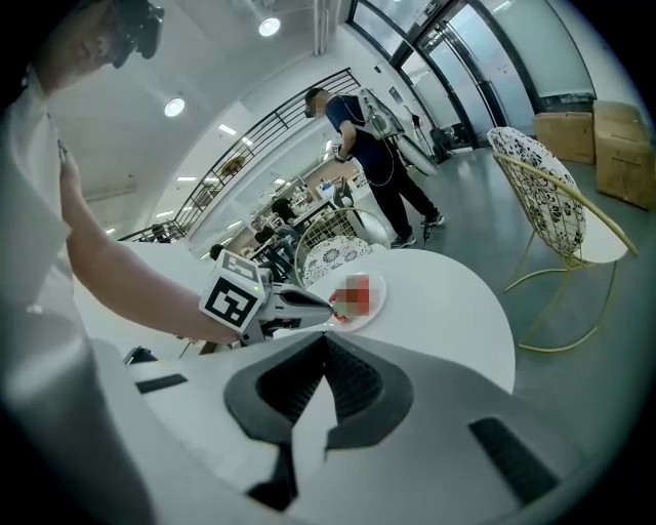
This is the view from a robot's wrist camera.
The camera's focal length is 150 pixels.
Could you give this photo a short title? Gripper at work in a bright, open indoor space
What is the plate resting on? The plate is on the round white table.
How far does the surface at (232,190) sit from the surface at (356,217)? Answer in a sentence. A string stretched from the surface at (356,217) to the surface at (232,190) would measure 3.75 m.
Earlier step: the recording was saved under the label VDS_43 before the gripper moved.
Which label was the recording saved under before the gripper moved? VDS_43
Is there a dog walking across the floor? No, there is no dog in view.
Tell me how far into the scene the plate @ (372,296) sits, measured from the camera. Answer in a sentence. As far as I can tell, the plate @ (372,296) is 0.29 m from the camera.
